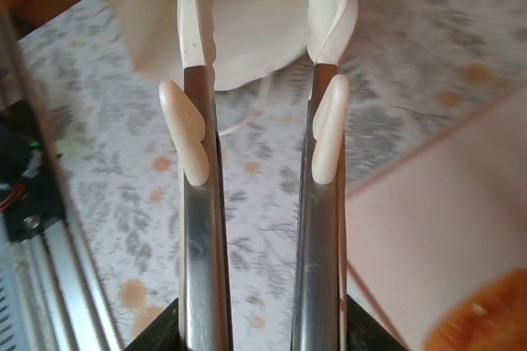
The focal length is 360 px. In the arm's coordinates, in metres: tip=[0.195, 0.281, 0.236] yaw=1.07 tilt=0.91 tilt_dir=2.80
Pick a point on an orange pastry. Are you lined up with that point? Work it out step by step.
Orange pastry: at (486, 348)
Spot straight below the gripper: (261, 311)
Gap right in the image: about 0.114 m
Gap up in the image: about -0.011 m
Image right, in the arm's axes = (cos(yaw), sin(yaw)) = (cos(1.07), sin(1.07)) = (0.480, 0.877)
Image up, in the arm's axes = (-sin(yaw), cos(yaw)) = (-0.877, 0.480)
Move = gap right * image right + gap up * image up = 0.114 * (0.480, 0.877) + (-0.011) * (-0.877, 0.480) = (0.064, 0.095) m
Goal = tip + move = (0.195, 0.281) + (0.064, 0.095) = (0.259, 0.376) m
Length of the move = sqrt(0.064^2 + 0.095^2) = 0.115 m
Lined up (within 0.02 m)? 0.115 >= 0.02, so no
